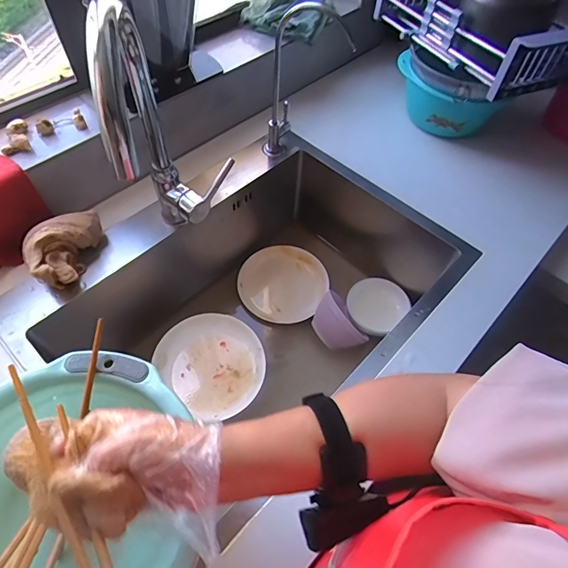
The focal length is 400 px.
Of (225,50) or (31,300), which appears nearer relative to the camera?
(31,300)

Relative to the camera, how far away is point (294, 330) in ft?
2.468

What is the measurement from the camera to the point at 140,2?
550 millimetres

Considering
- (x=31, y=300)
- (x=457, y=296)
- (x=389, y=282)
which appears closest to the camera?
(x=31, y=300)

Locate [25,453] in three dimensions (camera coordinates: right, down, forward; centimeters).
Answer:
(-19.0, 12.5, 29.0)

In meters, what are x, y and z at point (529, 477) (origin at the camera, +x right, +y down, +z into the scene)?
(0.143, 0.113, 0.231)

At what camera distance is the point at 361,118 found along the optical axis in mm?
1099

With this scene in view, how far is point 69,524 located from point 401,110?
3.097 feet

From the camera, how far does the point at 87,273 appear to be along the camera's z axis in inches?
23.26

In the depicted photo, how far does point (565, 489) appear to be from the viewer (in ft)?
0.705

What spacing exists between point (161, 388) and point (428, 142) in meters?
0.743

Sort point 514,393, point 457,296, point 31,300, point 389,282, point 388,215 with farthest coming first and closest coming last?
1. point 457,296
2. point 389,282
3. point 388,215
4. point 31,300
5. point 514,393

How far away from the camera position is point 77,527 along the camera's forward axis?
272mm

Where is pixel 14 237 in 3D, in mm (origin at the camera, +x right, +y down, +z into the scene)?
(-386, -66, 566)

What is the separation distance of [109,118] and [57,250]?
0.304m

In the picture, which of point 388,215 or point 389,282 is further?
point 389,282

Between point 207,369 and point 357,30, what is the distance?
2.752ft

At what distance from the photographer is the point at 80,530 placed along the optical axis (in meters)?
0.272

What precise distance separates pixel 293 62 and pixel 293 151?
22.4 centimetres

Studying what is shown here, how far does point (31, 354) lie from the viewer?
514 mm

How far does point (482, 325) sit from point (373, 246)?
0.822m

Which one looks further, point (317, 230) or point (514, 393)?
point (317, 230)

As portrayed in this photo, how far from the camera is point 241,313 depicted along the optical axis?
2.629ft
